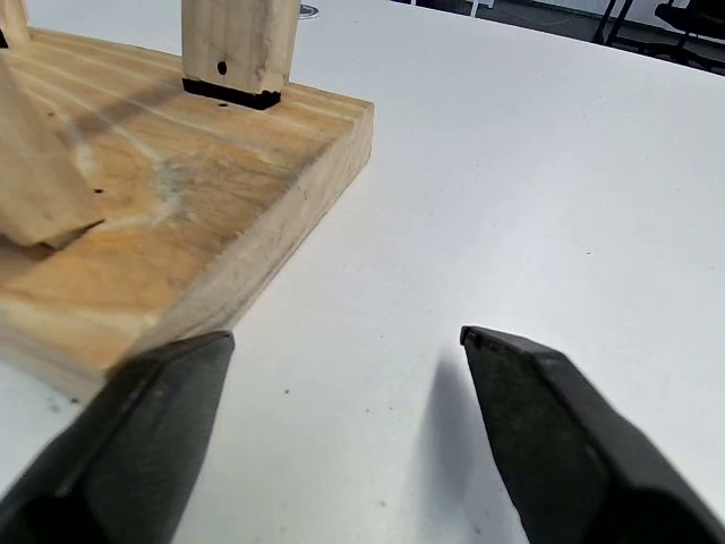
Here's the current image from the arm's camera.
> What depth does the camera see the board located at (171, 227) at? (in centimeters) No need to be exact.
Close to 10 cm.
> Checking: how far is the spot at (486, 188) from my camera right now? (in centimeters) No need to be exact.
That's 18 cm.
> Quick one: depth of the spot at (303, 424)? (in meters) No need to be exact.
Estimated at 0.10 m.
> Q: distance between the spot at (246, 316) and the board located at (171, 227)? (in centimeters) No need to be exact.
Roughly 4 cm in a straight line.
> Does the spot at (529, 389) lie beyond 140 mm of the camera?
No.
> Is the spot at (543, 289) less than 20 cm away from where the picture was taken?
Yes.
